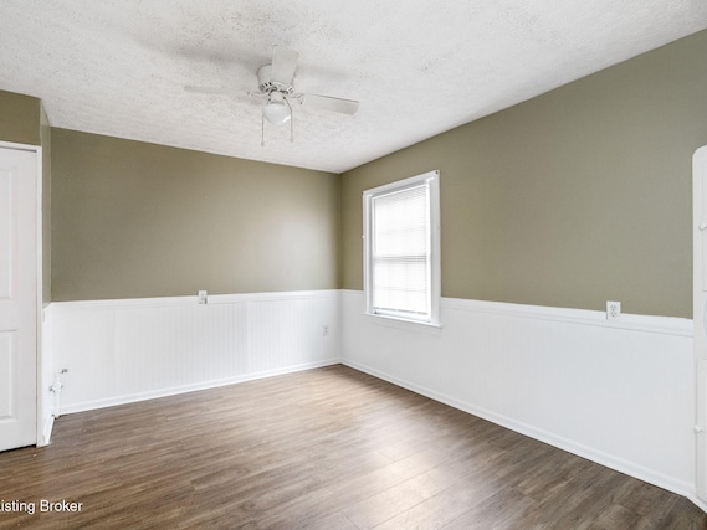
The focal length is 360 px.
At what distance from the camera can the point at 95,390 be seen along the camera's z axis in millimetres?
3491

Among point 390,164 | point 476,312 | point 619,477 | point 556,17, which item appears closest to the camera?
point 556,17

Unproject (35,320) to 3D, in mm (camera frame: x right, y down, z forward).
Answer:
(-2477, 436, 2731)

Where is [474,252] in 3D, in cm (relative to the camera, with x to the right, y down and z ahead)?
(112, -12, 344)

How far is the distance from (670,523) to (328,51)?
10.8ft

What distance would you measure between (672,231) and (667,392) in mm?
993

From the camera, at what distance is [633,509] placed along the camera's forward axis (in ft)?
6.93

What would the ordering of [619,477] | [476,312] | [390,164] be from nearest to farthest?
[619,477], [476,312], [390,164]

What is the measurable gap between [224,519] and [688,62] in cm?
378

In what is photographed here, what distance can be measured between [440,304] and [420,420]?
3.67ft

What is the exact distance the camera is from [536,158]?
297 cm

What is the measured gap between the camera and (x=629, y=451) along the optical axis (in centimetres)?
246

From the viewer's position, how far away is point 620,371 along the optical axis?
2.50 meters

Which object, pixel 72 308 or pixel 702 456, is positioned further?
pixel 72 308

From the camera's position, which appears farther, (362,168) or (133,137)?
(362,168)

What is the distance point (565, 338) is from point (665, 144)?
141 centimetres

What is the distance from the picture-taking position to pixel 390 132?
3.66 metres

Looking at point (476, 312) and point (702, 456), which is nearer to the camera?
point (702, 456)

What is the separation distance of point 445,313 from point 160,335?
3.01 metres

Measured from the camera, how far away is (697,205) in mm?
2113

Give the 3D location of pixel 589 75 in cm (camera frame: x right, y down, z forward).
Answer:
(167, -135, 264)

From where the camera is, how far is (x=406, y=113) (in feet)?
10.6

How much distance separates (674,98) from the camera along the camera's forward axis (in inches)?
90.2
